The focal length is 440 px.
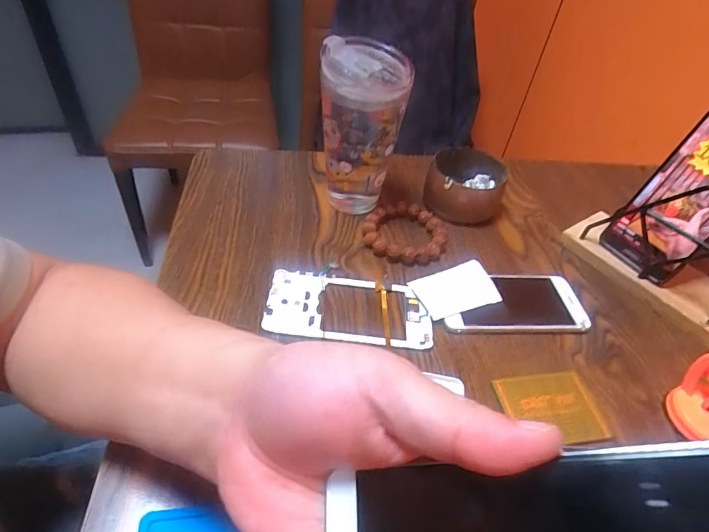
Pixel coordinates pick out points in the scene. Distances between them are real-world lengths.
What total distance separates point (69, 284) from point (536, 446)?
29.1cm

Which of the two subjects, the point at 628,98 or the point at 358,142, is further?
the point at 628,98

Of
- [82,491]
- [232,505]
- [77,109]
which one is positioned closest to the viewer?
[232,505]

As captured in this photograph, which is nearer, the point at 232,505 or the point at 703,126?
the point at 232,505

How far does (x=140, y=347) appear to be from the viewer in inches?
9.22

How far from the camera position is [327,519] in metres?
0.162

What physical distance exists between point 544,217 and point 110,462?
0.482 m

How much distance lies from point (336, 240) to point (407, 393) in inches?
12.61

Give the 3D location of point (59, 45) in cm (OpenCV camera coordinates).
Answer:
(-102.4, -76.6, 151.1)

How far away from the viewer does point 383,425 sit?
5.90 inches

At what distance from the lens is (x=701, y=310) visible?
16.55 inches

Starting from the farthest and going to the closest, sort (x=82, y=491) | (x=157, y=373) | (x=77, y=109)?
(x=77, y=109) > (x=82, y=491) > (x=157, y=373)

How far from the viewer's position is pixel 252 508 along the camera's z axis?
0.165 meters

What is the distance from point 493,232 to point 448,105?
1.967ft

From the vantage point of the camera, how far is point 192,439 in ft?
0.648

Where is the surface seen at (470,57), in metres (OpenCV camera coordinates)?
(0.248, -0.448, 0.945)

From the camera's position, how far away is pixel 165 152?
1.112 meters

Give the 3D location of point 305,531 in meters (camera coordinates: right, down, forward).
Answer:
(-0.018, 0.097, 0.163)

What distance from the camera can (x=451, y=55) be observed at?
935mm

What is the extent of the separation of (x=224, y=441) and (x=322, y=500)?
47 millimetres

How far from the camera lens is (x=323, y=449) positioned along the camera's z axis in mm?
151

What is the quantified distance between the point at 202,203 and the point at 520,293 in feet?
1.113

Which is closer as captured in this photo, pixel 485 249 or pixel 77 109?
pixel 485 249
